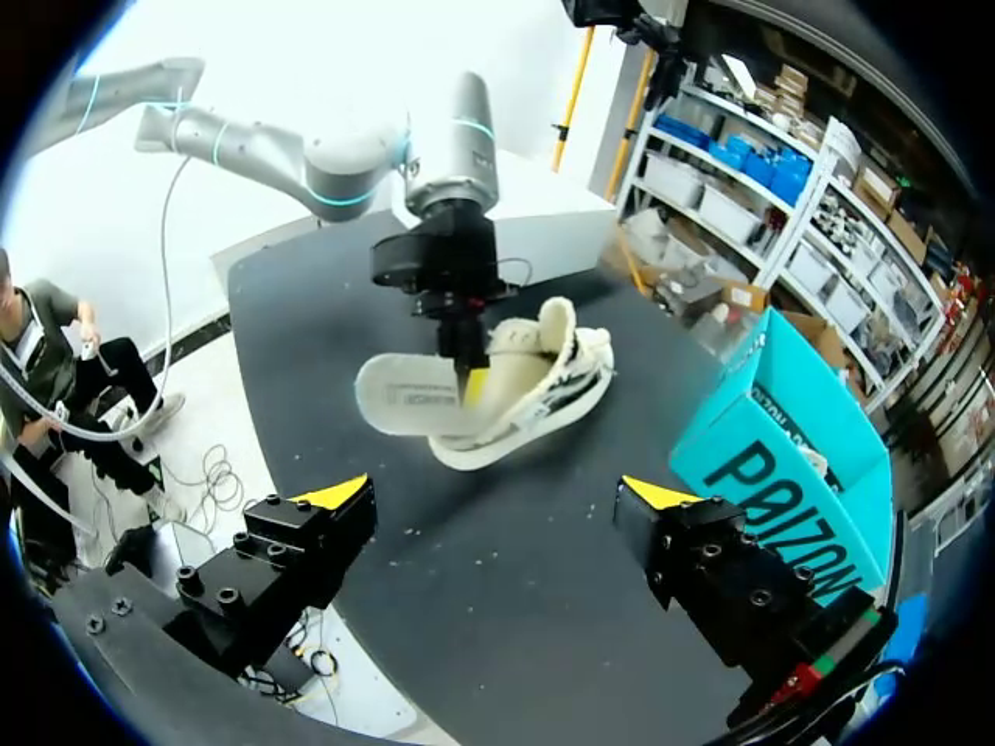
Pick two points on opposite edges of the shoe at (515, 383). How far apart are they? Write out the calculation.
Physical size ≈ 12.0 cm
Edge pixels: (492, 336), (542, 436)
Size in pixels = √((542 - 492)² + (436 - 336)²) = 112 px
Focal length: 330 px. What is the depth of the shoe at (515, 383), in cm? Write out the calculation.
Depth = focal length × physical size / size in pixels = 330 × 12.0 / 112 = 35.4 cm
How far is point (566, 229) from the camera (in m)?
0.504
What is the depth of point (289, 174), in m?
0.245
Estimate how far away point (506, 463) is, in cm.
34.3
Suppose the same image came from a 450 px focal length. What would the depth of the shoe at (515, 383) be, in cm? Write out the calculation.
Depth = focal length × physical size / size in pixels = 450 × 12.0 / 112 = 48.2 cm
